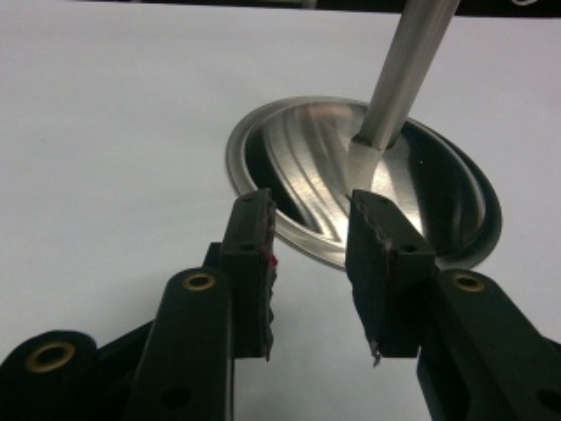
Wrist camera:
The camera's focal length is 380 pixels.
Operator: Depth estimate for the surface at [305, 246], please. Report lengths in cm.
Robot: About 15.8 centimeters
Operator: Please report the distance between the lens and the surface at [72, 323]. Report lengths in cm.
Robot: About 12.1 centimeters
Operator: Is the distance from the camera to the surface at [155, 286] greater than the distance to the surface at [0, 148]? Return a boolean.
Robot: False
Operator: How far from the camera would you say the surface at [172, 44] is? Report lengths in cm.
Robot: About 28.2 centimeters
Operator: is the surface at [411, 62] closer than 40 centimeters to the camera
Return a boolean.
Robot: True
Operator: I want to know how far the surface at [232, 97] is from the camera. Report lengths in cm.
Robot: About 24.1 centimeters
